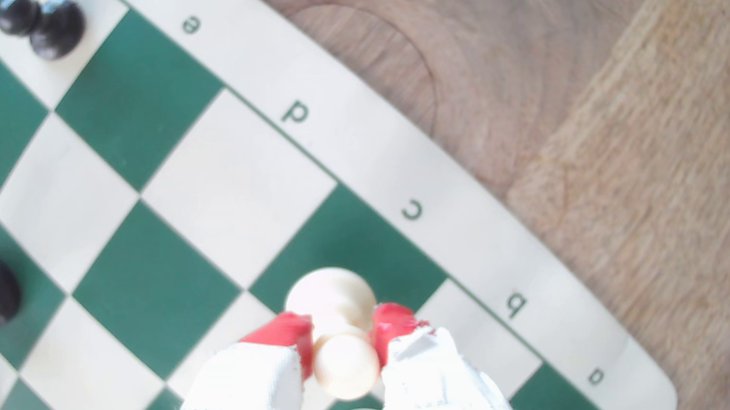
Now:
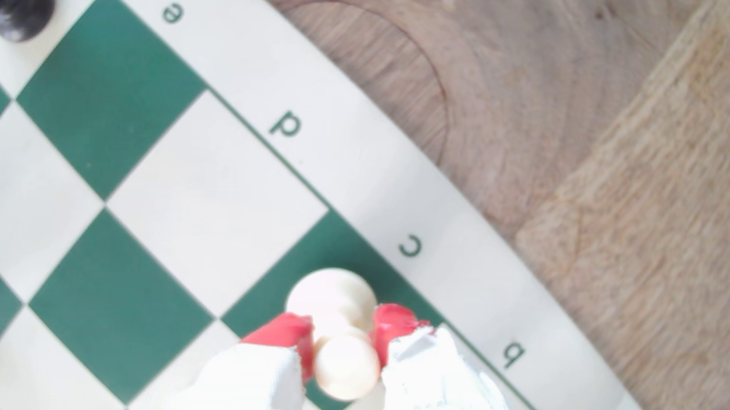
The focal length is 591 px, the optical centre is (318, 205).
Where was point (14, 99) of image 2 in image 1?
[52, 110]
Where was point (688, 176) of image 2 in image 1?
[665, 131]
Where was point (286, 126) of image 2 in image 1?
[296, 114]
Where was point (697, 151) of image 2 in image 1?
[671, 106]
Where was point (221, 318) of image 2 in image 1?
[248, 290]
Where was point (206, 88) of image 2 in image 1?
[224, 86]
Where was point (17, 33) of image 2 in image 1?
[52, 52]
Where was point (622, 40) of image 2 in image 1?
[588, 13]
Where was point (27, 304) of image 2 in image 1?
[70, 294]
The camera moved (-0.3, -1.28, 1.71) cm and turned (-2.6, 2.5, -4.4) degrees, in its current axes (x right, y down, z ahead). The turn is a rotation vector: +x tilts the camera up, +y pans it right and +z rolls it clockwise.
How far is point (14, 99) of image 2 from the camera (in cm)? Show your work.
Same point in image 1: (52, 110)
Lens distortion: too large to triangulate
Depth ≈ 12.6 cm
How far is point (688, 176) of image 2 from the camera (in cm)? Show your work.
Same point in image 1: (665, 131)
Lens distortion: too large to triangulate
Depth ≈ 12.5 cm
